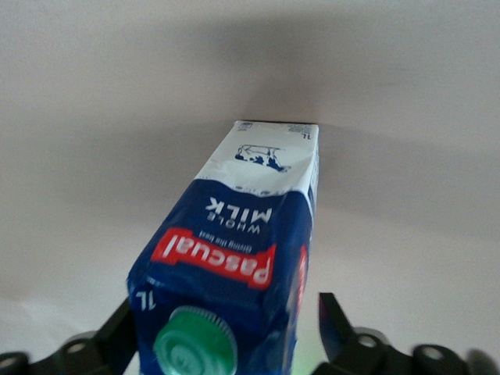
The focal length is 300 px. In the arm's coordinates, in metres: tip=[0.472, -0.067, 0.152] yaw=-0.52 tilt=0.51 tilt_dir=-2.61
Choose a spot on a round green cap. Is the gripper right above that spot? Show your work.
Round green cap: pixel (195, 344)
Going straight down, the gripper lands at: (282, 167)
Gap right in the image ≈ 0.000 m
Gap up in the image ≈ 0.026 m (as if seen from straight overhead; perspective puts the point's pixel below the landing spot)
Image right, in the arm's axes = (cos(yaw), sin(yaw)) = (cos(-0.52), sin(-0.52)) = (0.868, -0.497)
Image up, in the arm's axes = (-sin(yaw), cos(yaw)) = (0.497, 0.868)
Move = gap right * image right + gap up * image up = 0.000 * (0.868, -0.497) + 0.026 * (0.497, 0.868) = (0.013, 0.023) m
New position = tip + move = (0.472, -0.067) + (0.013, 0.023) = (0.485, -0.044) m
Distance to move = sqrt(0.013^2 + 0.023^2) = 0.026 m
Lined up (within 0.02 m)? 0.026 >= 0.02, so no
